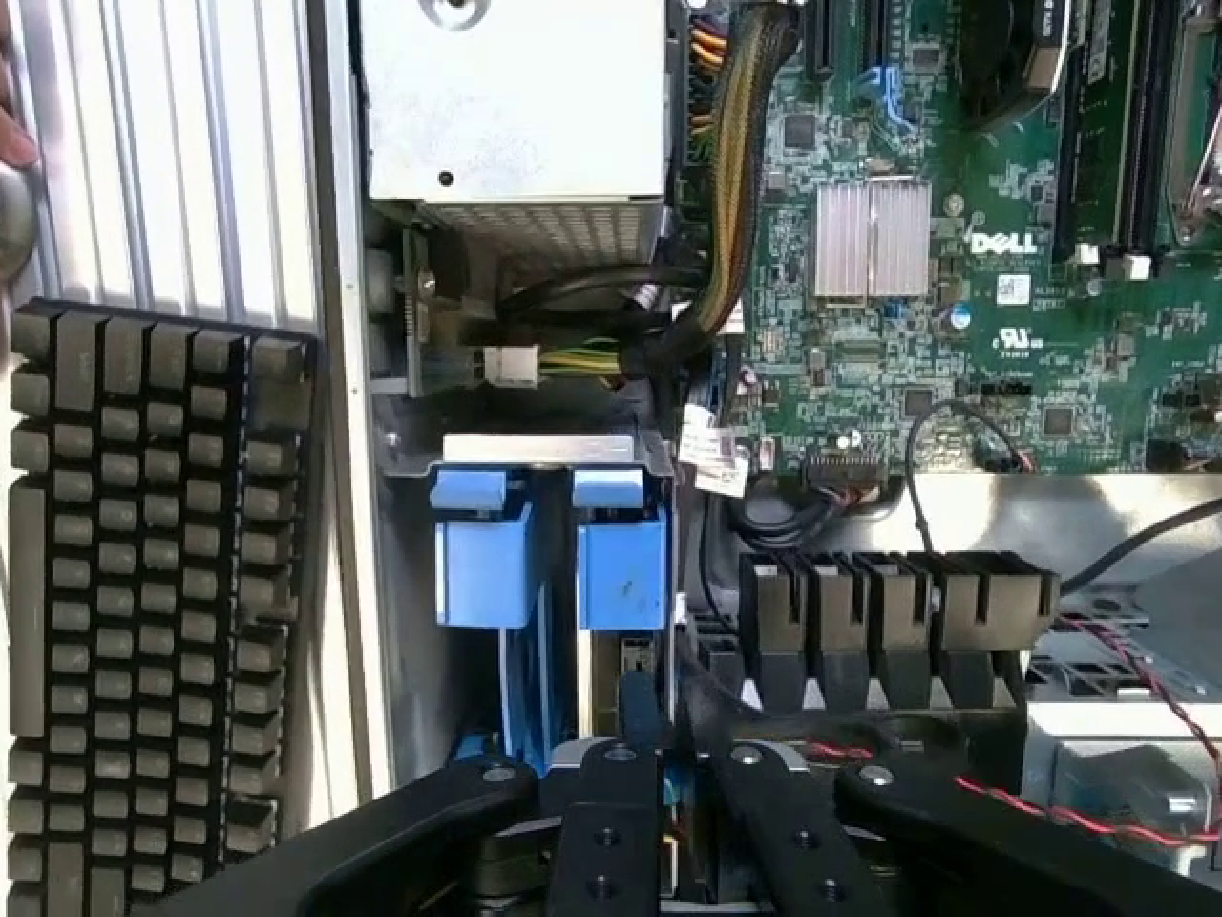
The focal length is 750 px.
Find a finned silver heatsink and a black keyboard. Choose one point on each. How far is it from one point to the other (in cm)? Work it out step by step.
Finned silver heatsink: pixel (871, 224), depth ≈ 29.1 cm
Black keyboard: pixel (159, 501), depth ≈ 30.8 cm
Difference in the image plane ≈ 30.8 cm
Depth difference = 30.8 - 29.1 = 1.7 cm
Total distance = sqrt(difference in the image plane^2 + depth difference^2) = sqrt(30.8^2 + 1.7^2) = 30.8 cm
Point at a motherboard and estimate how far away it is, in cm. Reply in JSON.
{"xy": [948, 249], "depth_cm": 29.8}
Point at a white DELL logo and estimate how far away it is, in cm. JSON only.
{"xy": [1003, 243], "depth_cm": 29.7}
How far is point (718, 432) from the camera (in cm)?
25.0
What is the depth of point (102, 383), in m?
0.307
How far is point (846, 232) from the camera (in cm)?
29.1
